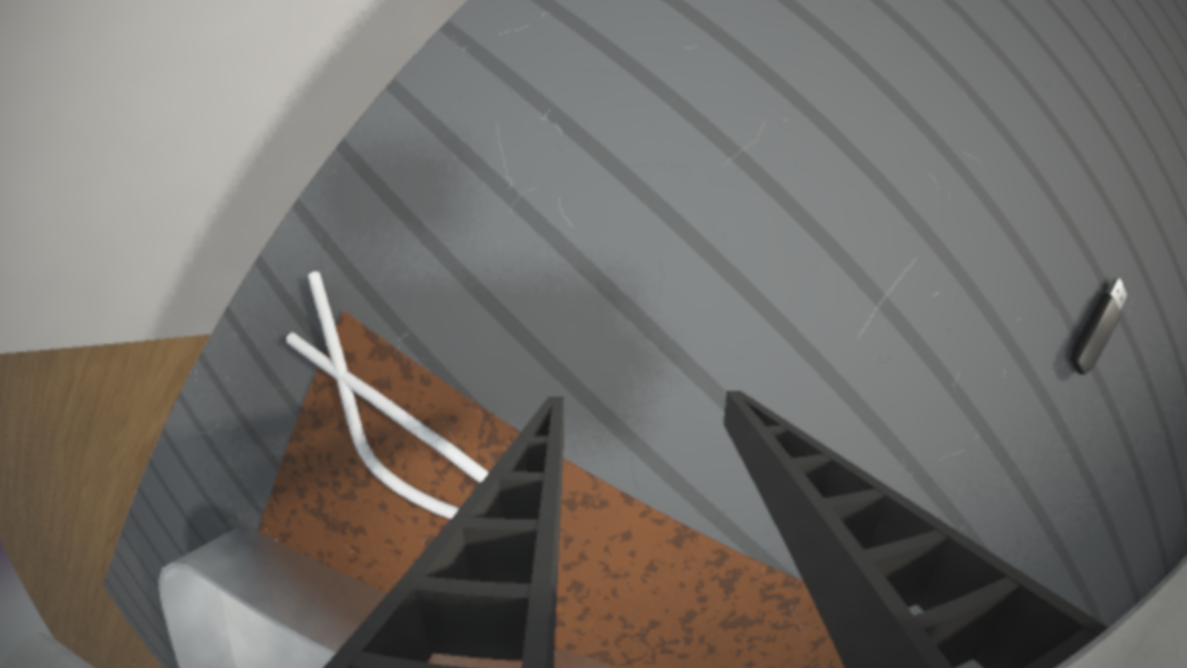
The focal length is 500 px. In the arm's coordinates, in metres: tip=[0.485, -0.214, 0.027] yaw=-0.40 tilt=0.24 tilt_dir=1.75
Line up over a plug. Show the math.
Plug: pixel (1098, 329)
Going straight down, the gripper lands at: (646, 372)
Gap right in the image ≈ 0.219 m
Gap up in the image ≈ 0.006 m
Image right, in the arm's axes = (cos(yaw), sin(yaw)) = (cos(-0.40), sin(-0.40)) = (0.921, -0.389)
Image up, in the arm's axes = (-sin(yaw), cos(yaw)) = (0.389, 0.921)
Move = gap right · image right + gap up · image up = 0.219 · (0.921, -0.389) + 0.006 · (0.389, 0.921) = (0.204, -0.080) m
New position = tip + move = (0.485, -0.214) + (0.204, -0.080) = (0.689, -0.294) m
Distance to move = √(0.204² + (-0.080)²) = 0.219 m
Lined up before the move (within 0.02 m)? 0.219 ≥ 0.02, so no
